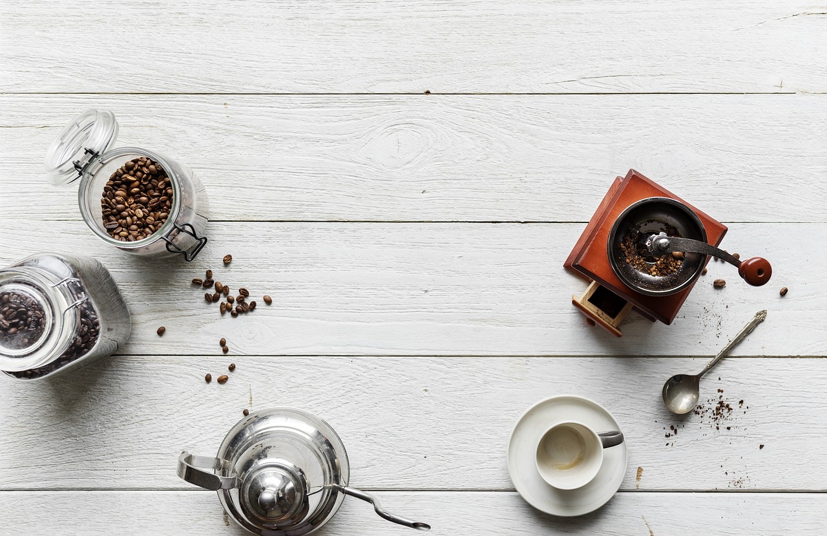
The true width of the glass jar near x=103, y=166 is 9.2cm.
Width-wise, the manual coffee grinder comes in at 14.1cm.
The white saucer has a width of 11.6cm.
